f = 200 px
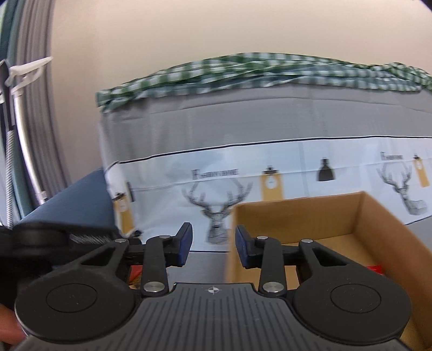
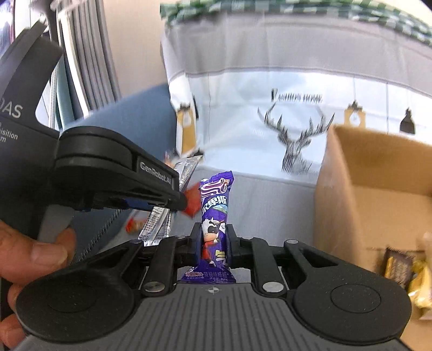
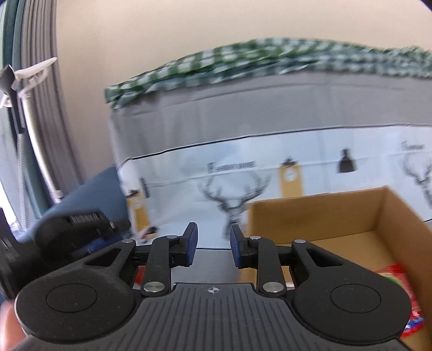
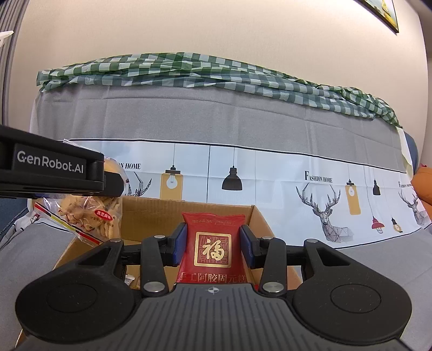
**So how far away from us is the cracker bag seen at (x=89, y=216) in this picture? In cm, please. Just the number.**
12.9

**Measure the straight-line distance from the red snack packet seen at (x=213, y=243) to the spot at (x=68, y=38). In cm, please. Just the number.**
99.4

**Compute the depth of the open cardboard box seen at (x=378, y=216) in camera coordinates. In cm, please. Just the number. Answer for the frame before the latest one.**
30.5

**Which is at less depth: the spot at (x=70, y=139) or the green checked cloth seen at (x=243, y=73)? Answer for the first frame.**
green checked cloth seen at (x=243, y=73)

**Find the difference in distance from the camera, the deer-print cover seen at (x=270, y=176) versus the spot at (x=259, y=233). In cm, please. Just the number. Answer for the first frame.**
16.7

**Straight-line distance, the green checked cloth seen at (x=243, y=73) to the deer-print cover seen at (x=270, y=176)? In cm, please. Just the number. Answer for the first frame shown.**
30.6

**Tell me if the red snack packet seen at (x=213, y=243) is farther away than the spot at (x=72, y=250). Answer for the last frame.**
No.

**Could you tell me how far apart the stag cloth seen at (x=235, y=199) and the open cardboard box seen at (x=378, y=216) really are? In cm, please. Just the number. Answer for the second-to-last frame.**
35.9

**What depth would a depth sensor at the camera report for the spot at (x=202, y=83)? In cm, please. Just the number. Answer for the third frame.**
50.7

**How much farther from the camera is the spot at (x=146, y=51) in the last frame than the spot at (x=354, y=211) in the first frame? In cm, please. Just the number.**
27.2

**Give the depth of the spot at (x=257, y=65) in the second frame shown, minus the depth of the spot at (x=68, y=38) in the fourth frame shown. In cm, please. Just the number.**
-9.0

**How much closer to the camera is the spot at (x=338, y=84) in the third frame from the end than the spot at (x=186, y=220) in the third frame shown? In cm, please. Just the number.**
15.6

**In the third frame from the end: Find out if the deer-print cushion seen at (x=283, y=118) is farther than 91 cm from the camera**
No.

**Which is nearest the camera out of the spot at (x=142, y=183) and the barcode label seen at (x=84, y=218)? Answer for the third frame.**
barcode label seen at (x=84, y=218)

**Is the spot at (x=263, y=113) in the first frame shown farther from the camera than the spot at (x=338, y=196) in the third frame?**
Yes.

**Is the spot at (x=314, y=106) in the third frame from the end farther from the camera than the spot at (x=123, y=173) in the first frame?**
No.

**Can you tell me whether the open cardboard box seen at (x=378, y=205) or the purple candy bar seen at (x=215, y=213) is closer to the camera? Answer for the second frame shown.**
purple candy bar

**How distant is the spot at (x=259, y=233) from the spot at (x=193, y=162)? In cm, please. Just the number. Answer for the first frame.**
28.8

